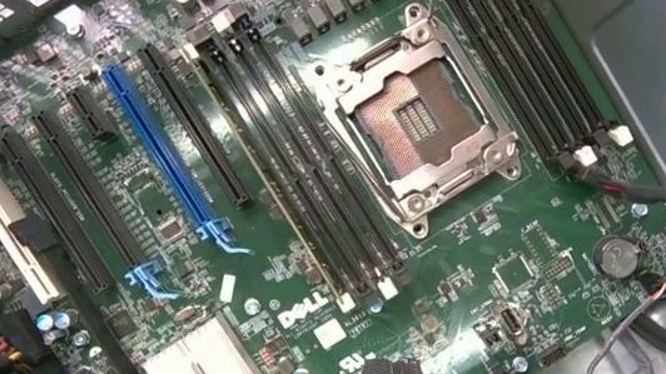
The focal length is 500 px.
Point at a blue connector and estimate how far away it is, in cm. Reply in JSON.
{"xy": [140, 275], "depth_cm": 23.6}
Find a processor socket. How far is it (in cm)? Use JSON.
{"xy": [418, 123], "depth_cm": 25.0}
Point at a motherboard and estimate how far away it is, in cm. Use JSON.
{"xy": [291, 153], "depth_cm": 24.9}
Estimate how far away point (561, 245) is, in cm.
25.5
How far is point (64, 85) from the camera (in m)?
0.25
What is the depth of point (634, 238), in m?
0.25
